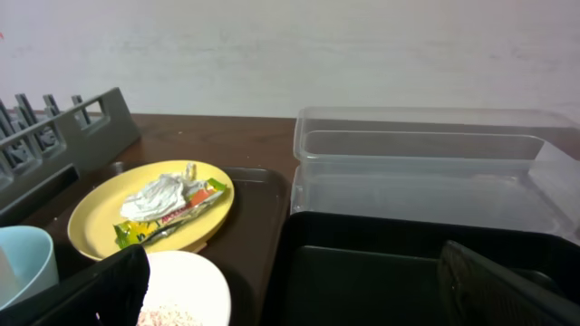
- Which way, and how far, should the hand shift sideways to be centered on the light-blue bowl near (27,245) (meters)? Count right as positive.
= -0.247
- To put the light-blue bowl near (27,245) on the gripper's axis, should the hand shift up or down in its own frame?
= down
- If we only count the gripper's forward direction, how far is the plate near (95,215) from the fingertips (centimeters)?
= 22.1
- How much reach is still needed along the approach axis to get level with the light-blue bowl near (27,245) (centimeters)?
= 14.4
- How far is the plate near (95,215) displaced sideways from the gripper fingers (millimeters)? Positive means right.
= -234
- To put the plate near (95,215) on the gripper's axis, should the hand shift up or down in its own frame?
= down
